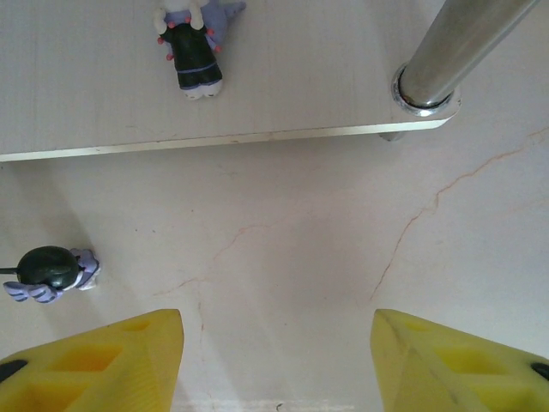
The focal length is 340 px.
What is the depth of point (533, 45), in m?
0.235
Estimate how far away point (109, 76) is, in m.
0.201
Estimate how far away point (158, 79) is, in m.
0.197
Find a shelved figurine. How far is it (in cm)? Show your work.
Pixel: (50, 270)
Endpoints: (41, 247), (59, 297)
Size in the image = sqrt((59 - 41)^2 + (297 - 247)^2) = 53 px
Physical size ≈ 3.6 cm
Depth = focal length * physical size / size in the image = 340 * 3.6 / 53 = 23.1 cm
